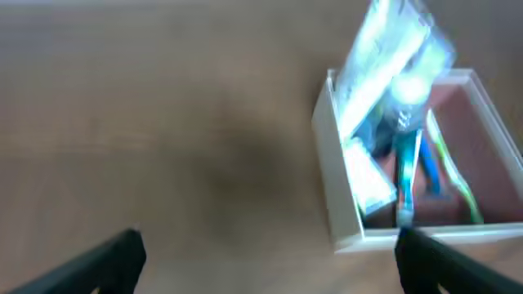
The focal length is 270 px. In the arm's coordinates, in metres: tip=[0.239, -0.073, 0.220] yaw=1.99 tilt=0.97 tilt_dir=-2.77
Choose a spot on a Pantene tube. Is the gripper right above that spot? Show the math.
Pantene tube: at (395, 31)
Spot straight below the gripper: (246, 278)
Offset right in the image ≈ 0.110 m
Offset up in the image ≈ 0.174 m
Image right, in the arm's axes = (cos(yaw), sin(yaw)) = (cos(1.99), sin(1.99)) = (-0.407, 0.913)
Image up, in the arm's axes = (-sin(yaw), cos(yaw)) = (-0.913, -0.407)
Move = offset right × image right + offset up × image up = 0.110 × (-0.407, 0.913) + 0.174 × (-0.913, -0.407) = (-0.204, 0.030) m
New position = tip + move = (0.239, -0.073) + (-0.204, 0.030) = (0.035, -0.043) m
Length of the move = √((-0.204)² + 0.030²) = 0.206 m
Lined up (within 0.02 m)? 0.206 ≥ 0.02, so no
